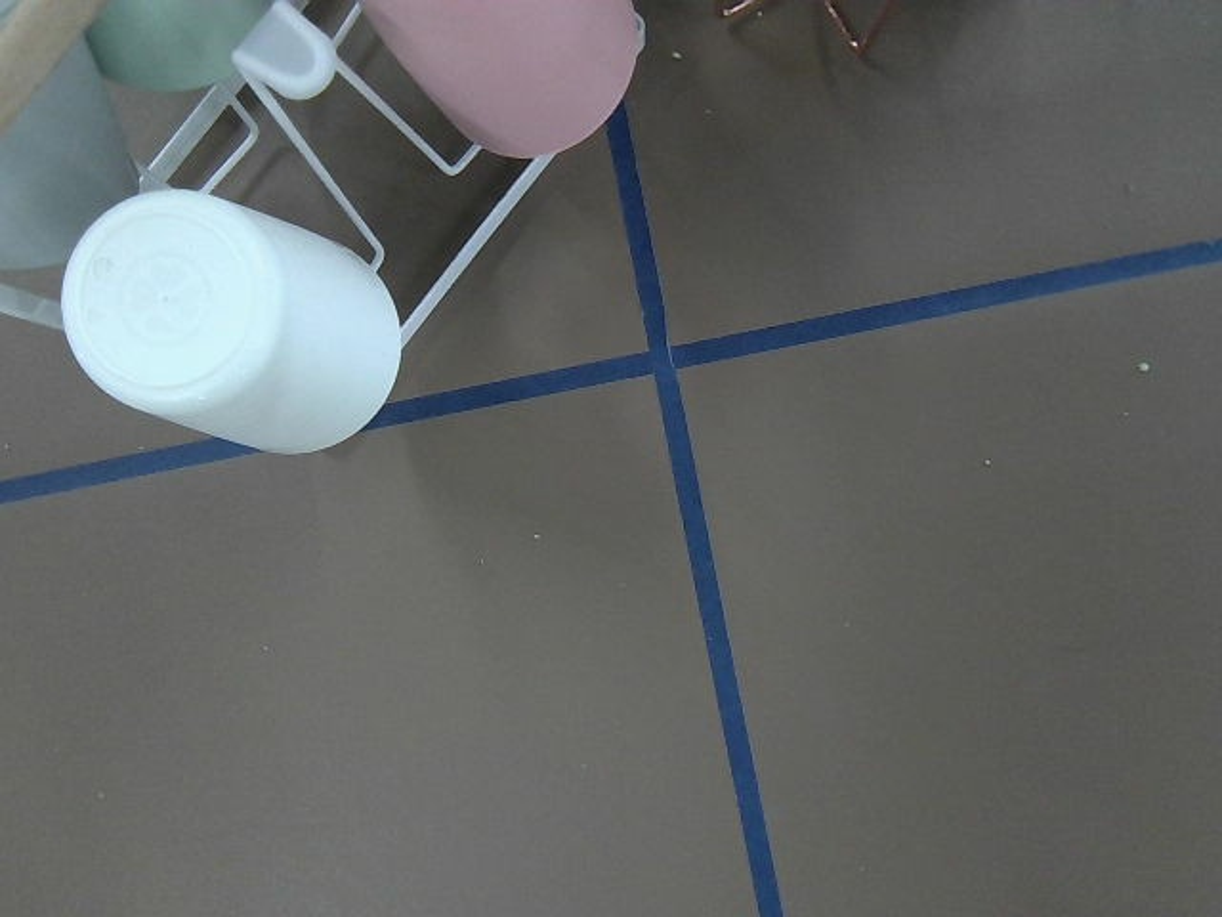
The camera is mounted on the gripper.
how long is the white cup at x=218, y=316 actually, not in the image
=> 9.7 centimetres
Can you estimate how wide the white cup at x=218, y=316 actually is?
=> 6.0 centimetres
Could you estimate how far the white cup at x=218, y=316 is from the camera?
=> 22.1 centimetres
